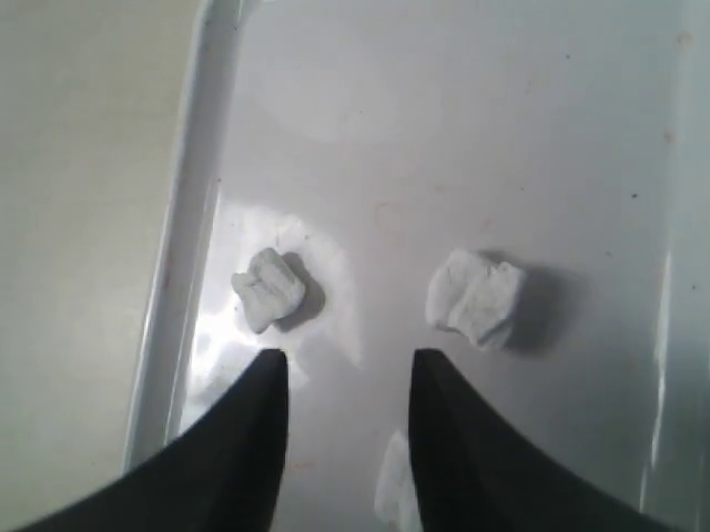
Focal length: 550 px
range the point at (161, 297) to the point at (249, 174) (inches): 2.4
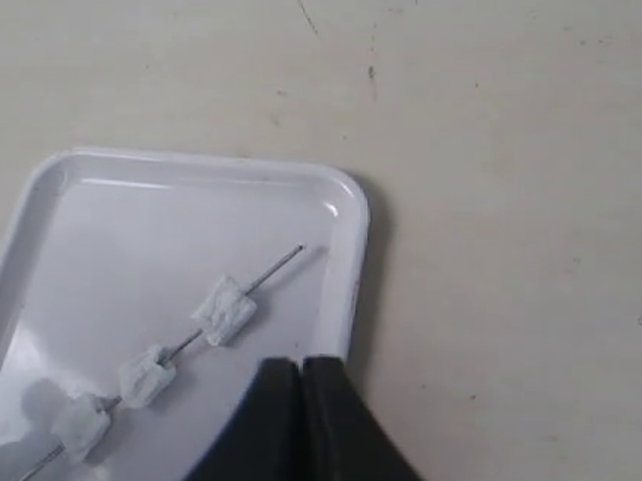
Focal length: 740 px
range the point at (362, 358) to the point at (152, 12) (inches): 10.1
